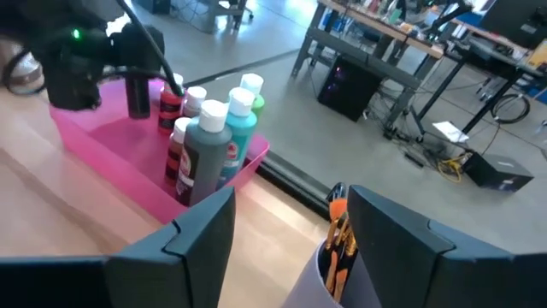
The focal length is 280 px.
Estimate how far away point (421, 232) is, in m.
0.069
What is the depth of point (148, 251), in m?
0.058
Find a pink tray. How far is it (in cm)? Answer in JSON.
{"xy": [118, 144], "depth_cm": 42.5}
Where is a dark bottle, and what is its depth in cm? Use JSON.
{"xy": [208, 137], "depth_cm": 29.4}
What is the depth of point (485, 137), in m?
3.320
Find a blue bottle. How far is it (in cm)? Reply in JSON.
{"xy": [242, 118], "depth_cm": 33.0}
